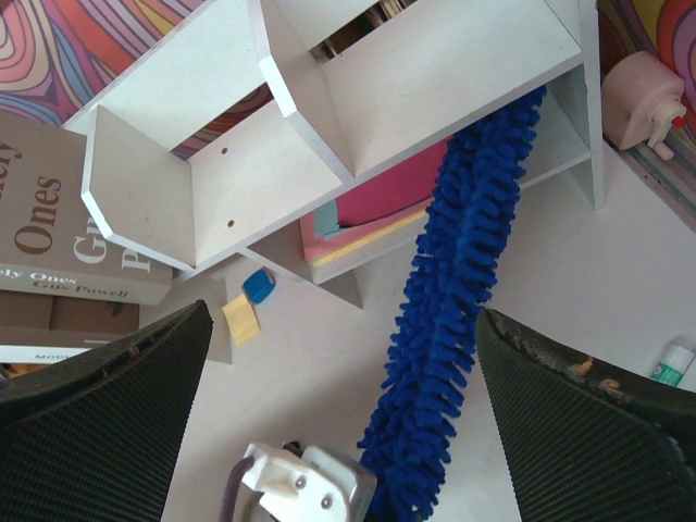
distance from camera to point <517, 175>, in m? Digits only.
0.346
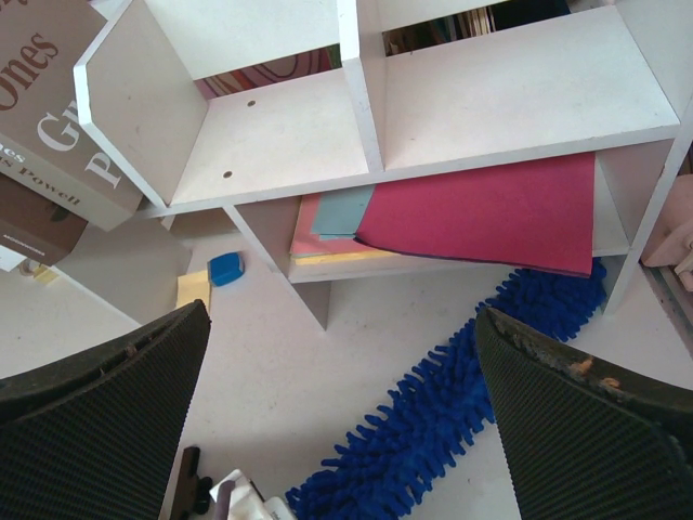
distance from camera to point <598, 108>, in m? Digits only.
0.280
